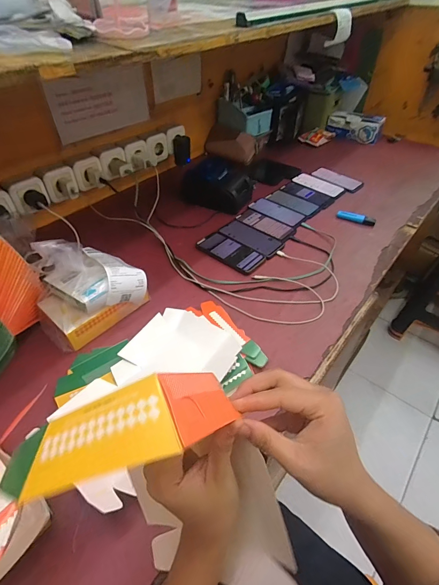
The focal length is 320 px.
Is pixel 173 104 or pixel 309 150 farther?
pixel 309 150

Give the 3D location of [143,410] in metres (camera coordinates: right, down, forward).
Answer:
(-0.044, 0.068, 0.182)

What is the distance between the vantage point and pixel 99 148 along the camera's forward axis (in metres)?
0.924

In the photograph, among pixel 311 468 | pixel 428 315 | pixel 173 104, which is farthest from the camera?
pixel 428 315

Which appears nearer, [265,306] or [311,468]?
[311,468]

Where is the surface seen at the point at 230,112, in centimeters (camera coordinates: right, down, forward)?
(4.1, -67.3, 117.7)

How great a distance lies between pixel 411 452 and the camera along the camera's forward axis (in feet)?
4.334

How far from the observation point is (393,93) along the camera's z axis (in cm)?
139.8

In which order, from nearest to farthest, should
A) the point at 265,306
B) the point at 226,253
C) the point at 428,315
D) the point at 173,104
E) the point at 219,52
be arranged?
the point at 265,306 → the point at 226,253 → the point at 173,104 → the point at 219,52 → the point at 428,315

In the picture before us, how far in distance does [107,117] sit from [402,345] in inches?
63.78

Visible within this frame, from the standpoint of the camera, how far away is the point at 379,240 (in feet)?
2.785

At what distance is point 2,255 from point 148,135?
0.691 metres

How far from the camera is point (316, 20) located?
777 mm

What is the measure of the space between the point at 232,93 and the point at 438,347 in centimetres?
151.6

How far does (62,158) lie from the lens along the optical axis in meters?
0.863

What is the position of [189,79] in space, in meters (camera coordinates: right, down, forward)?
(-0.103, -0.721, 1.071)

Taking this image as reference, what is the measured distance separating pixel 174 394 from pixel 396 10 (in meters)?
1.693

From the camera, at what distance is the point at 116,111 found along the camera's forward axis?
2.989 ft

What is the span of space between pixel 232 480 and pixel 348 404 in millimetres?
1331

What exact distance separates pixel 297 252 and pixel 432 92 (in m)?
1.045

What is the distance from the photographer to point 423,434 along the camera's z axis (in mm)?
1340

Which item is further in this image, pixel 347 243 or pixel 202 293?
pixel 347 243

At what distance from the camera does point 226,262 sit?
0.761 metres
